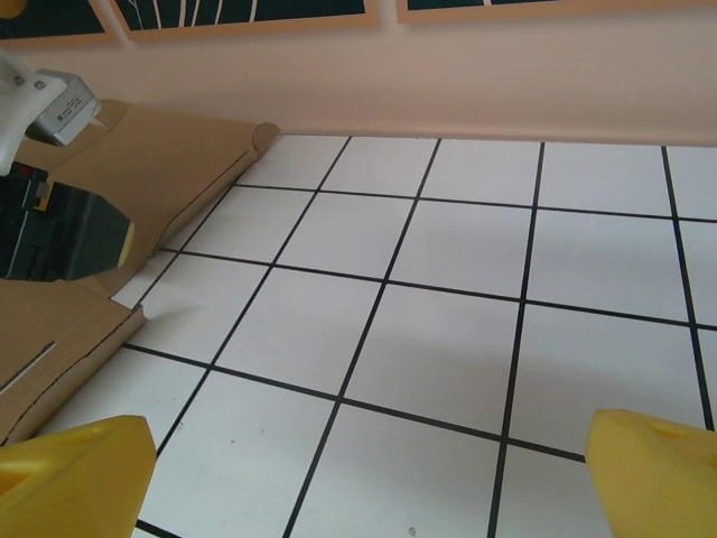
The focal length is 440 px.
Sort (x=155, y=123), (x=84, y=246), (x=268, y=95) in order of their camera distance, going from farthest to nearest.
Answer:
(x=155, y=123), (x=268, y=95), (x=84, y=246)

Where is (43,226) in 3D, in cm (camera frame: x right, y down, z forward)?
(-18.9, -2.8, 26.4)

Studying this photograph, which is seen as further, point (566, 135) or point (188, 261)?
point (566, 135)

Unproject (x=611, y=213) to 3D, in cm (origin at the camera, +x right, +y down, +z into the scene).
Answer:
(19.9, -4.7, 34.5)

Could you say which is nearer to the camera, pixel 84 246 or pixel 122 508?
pixel 122 508

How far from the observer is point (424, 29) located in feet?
1.373

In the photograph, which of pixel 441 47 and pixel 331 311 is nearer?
pixel 331 311

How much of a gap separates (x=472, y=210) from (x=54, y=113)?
0.999 ft

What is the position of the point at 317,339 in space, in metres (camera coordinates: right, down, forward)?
(-0.029, 0.046, 0.314)

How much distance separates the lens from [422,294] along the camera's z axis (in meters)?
0.325

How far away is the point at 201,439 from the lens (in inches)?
10.88

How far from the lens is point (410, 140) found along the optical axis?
464mm

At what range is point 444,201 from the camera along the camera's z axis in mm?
389

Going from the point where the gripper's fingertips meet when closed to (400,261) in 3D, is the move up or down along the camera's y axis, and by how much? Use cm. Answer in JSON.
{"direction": "up", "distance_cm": 4.4}

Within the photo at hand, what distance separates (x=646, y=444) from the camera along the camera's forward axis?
0.074 metres

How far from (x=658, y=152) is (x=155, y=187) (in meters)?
0.500

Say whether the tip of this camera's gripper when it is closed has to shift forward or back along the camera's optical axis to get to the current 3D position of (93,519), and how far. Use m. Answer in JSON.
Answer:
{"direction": "back", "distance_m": 0.018}

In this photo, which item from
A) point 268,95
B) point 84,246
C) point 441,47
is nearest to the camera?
point 84,246

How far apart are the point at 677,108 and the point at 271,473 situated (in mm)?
445

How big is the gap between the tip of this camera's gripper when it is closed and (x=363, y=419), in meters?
0.183

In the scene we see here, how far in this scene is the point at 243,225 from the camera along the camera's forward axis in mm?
416

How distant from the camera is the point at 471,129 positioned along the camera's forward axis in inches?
18.40

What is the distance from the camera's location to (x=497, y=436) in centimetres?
24.7

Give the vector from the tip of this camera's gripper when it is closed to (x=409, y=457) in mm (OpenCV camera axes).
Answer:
(27, 69, 155)

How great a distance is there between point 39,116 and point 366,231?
237mm

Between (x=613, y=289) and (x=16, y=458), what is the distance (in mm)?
322

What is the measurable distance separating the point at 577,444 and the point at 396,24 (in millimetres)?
390
